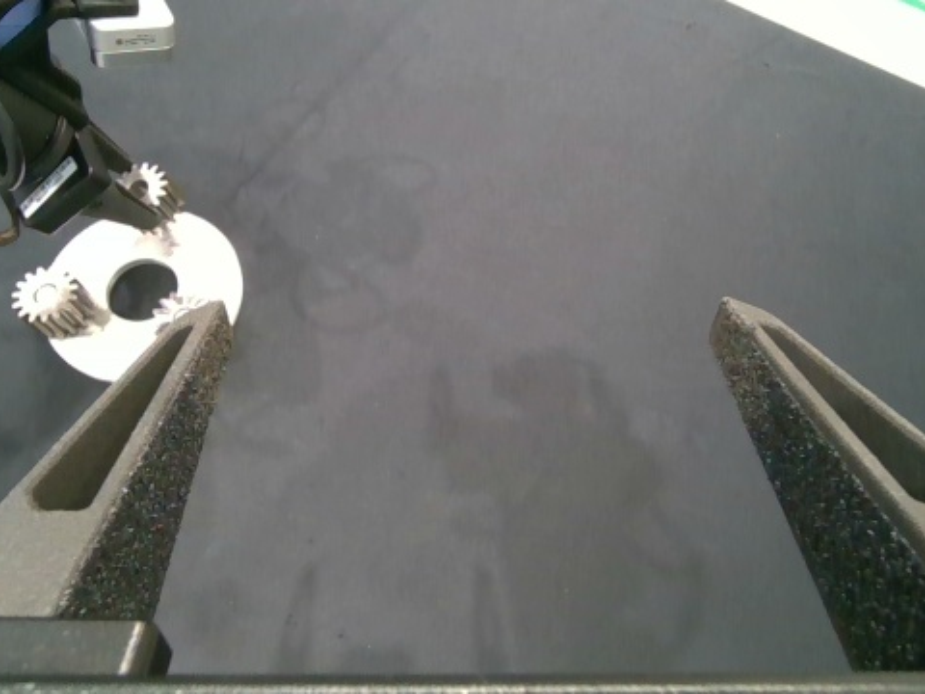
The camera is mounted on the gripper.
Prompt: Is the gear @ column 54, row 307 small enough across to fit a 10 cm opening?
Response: yes

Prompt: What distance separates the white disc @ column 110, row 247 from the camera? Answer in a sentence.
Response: The depth is 44.9 cm.

